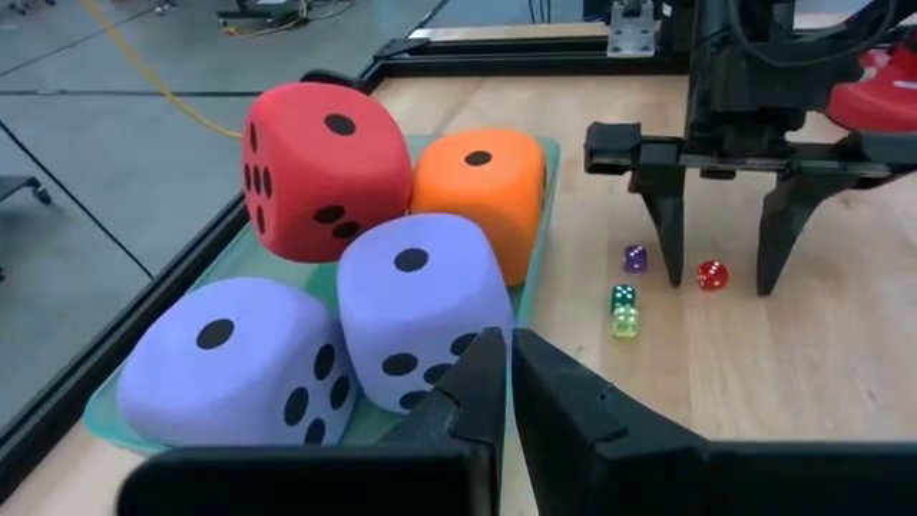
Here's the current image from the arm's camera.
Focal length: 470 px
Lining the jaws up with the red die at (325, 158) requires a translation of 8 cm left and 2 cm up.
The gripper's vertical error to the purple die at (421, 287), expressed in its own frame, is 3 cm down.
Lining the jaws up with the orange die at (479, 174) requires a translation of 0 cm left and 1 cm up.
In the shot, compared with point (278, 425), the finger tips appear higher.
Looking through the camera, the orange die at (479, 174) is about 27 cm away.
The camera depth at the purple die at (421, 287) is 21 cm.
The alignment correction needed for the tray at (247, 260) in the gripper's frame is 18 cm left and 7 cm down.
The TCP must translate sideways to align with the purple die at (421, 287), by 3 cm left.
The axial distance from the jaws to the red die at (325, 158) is 15 cm.
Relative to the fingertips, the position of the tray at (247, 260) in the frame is higher.
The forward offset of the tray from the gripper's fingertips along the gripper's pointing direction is 25 cm.
